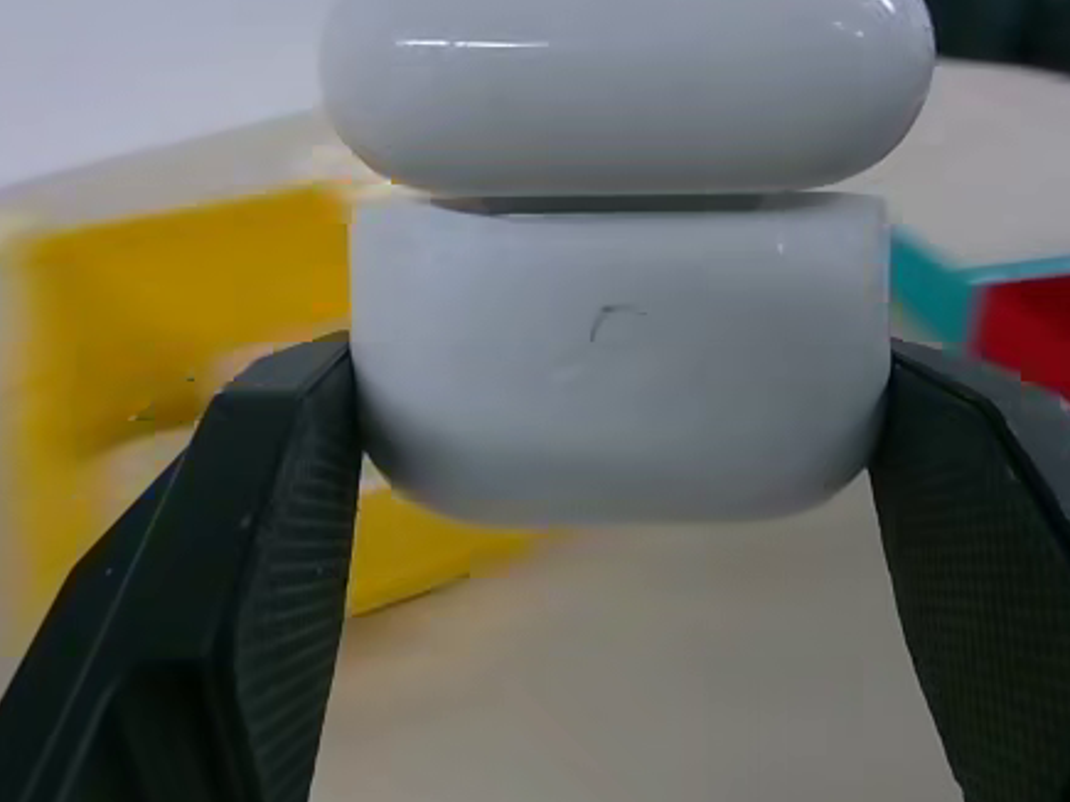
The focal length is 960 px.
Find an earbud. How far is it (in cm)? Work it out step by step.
Position in the image: (616, 321)
Opposite edges: (352, 240), (883, 224)
Apparent size = √((883 - 352)² + (240 - 224)²) = 531 px
Actual size ≈ 4.8 cm
Distance = focal length × actual size / apparent size = 960 × 4.8 / 531 = 8.7 cm
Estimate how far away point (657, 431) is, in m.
0.084
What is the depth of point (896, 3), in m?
0.078
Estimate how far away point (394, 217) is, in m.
0.086
